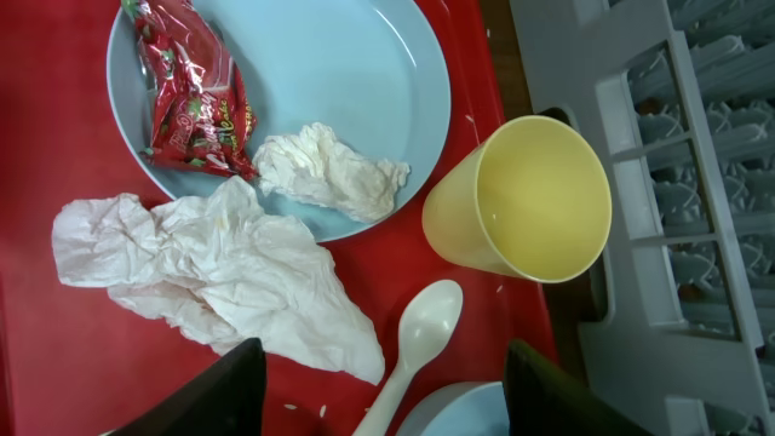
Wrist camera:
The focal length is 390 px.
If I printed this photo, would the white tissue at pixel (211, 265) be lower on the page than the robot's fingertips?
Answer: no
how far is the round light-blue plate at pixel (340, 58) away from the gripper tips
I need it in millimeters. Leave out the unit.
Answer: 204
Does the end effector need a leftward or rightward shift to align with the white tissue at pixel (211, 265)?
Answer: left
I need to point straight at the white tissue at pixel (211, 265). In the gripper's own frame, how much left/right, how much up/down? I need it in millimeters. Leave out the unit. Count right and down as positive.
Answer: (-78, 23)
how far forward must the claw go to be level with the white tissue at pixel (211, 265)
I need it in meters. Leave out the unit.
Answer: 0.076
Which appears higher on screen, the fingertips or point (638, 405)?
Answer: the fingertips
